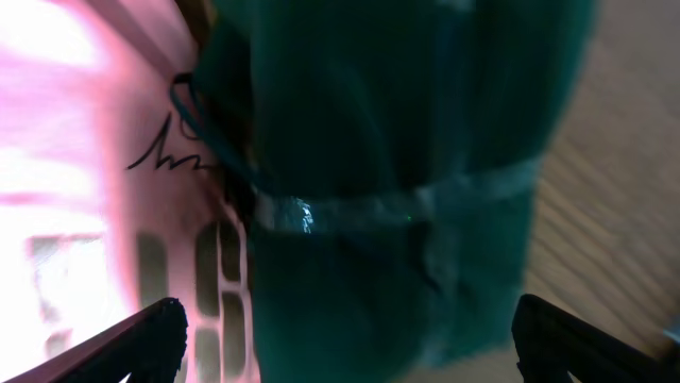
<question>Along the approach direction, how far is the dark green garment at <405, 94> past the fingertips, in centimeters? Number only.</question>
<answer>3.8</answer>
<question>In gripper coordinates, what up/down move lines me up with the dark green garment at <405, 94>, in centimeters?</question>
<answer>up by 5.3</answer>
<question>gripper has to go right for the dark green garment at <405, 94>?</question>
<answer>yes</answer>
